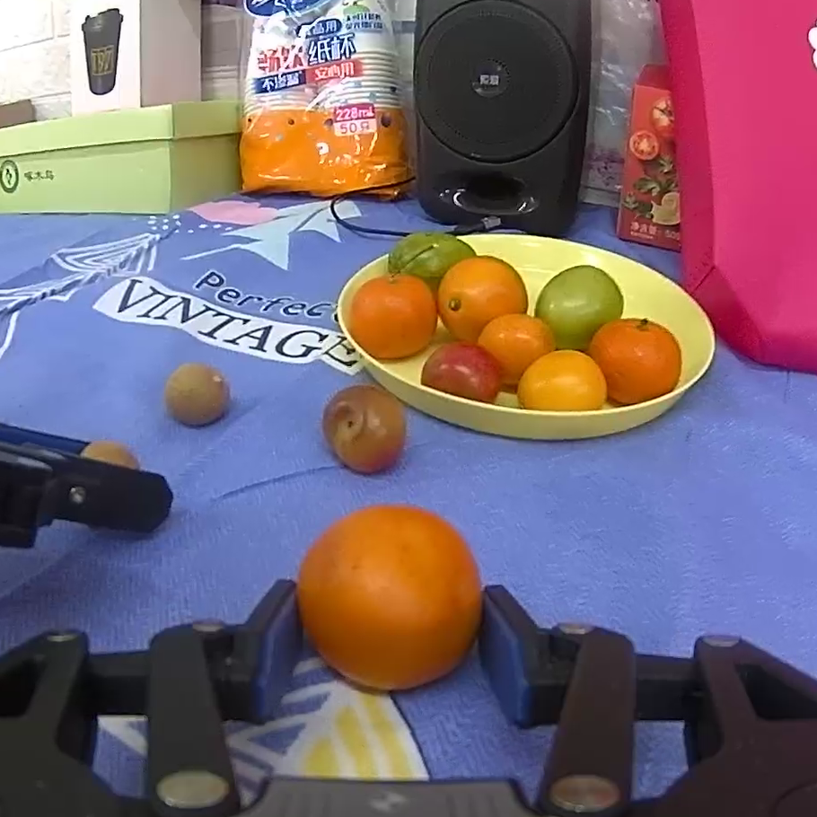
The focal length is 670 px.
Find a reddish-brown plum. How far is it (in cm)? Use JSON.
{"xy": [364, 427], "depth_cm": 22.8}
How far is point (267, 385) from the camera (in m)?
0.291
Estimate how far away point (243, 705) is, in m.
0.093
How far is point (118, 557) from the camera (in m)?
0.195
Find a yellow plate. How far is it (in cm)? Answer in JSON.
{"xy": [695, 309], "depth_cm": 30.9}
